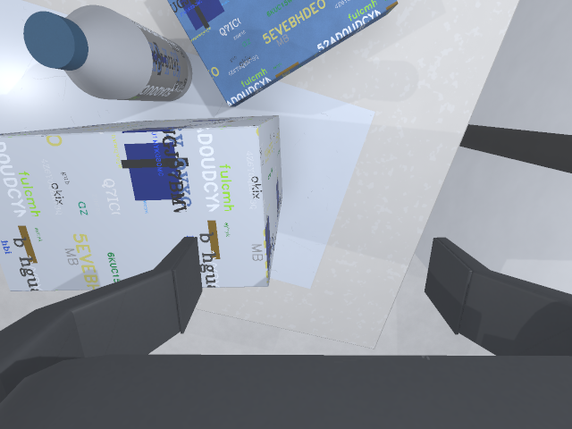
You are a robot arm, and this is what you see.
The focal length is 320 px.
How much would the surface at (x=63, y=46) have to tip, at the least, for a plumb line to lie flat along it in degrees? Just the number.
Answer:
90
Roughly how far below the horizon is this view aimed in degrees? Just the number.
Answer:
71
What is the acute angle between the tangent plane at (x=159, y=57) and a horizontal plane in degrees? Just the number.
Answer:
90
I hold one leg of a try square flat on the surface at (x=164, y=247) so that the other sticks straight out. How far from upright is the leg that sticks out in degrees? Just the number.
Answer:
0
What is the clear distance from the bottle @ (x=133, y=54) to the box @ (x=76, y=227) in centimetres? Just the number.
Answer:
2.0
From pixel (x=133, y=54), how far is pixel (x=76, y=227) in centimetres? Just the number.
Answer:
13.1
